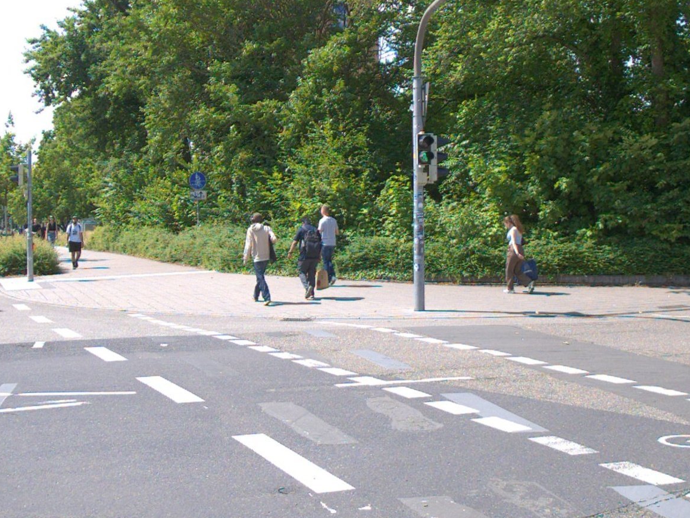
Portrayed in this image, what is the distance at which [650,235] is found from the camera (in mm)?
23335

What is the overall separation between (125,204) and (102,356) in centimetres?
3627

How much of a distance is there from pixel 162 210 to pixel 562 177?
66.0ft

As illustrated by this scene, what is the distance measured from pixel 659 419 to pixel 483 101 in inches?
830

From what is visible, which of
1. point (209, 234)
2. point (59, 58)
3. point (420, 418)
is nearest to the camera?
point (420, 418)

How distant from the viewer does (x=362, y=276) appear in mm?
24209

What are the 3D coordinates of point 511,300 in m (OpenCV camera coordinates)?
(3.33, 0.79, 19.69)

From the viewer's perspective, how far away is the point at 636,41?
24079 millimetres

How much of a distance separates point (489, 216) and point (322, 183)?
15.1ft

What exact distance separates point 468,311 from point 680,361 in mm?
7087

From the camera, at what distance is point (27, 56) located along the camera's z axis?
45480 mm

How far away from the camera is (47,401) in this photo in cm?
821

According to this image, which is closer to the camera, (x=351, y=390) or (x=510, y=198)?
(x=351, y=390)

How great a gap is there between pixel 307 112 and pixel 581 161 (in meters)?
8.56

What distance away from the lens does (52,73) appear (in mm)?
46274

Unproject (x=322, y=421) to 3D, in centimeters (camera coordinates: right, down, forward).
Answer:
(-17, 118, 738)

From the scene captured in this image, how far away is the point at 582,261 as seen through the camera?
75.7 feet

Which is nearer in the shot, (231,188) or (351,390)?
(351,390)

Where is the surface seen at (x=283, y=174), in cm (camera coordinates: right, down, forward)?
(-187, -242, 2893)

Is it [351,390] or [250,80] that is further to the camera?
[250,80]

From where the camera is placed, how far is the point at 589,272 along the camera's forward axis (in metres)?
22.9

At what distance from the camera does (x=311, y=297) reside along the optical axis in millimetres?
19744

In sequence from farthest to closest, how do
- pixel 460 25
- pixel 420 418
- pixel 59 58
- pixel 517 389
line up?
pixel 59 58
pixel 460 25
pixel 517 389
pixel 420 418
